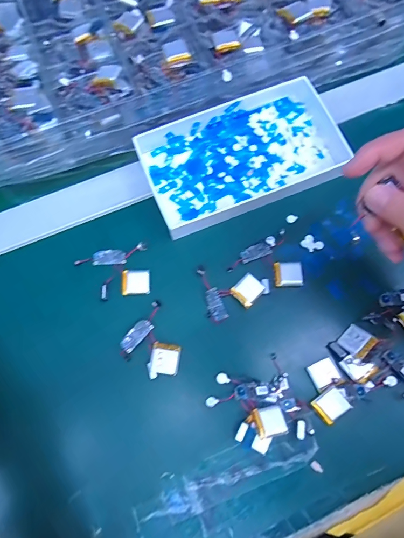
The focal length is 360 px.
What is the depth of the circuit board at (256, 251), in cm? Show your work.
Edges: (240, 260), (271, 246)
Actual size: about 3.0 cm
Apparent size = sqrt((271 - 240)^2 + (260 - 246)^2) = 34 px
Distance = focal length * actual size / apparent size = 360 * 3.0 / 34 = 31.8 cm
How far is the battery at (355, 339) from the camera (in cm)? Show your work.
Edges: (345, 330), (369, 352)
Actual size: about 2.6 cm
Apparent size = sqrt((369 - 345)^2 + (352 - 330)^2) = 33 px
Distance = focal length * actual size / apparent size = 360 * 2.6 / 33 = 28.4 cm
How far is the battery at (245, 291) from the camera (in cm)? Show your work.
Edges: (258, 280), (237, 300)
Actual size: about 2.4 cm
Apparent size = sqrt((258 - 237)^2 + (300 - 280)^2) = 29 px
Distance = focal length * actual size / apparent size = 360 * 2.4 / 29 = 29.8 cm
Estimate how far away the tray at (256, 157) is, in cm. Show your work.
Edges: (151, 191), (335, 121)
Actual size: about 18.1 cm
Apparent size = sqrt((335 - 151)^2 + (191 - 121)^2) = 197 px
Distance = focal length * actual size / apparent size = 360 * 18.1 / 197 = 33.1 cm
